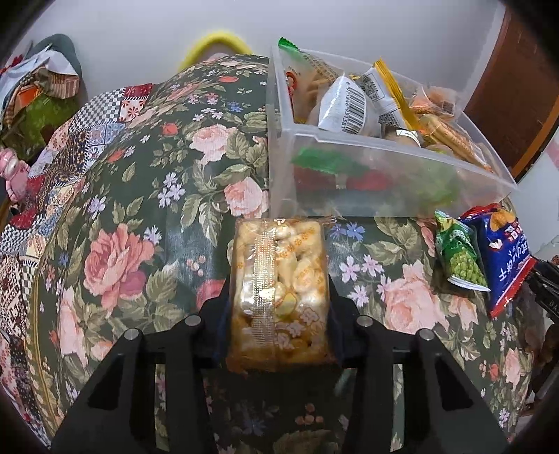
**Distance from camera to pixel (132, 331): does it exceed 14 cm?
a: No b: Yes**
a

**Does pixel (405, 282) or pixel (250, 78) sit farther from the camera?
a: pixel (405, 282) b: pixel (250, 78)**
b

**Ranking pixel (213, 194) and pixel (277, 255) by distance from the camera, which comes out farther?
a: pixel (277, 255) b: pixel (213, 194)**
b

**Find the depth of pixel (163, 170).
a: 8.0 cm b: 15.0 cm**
b

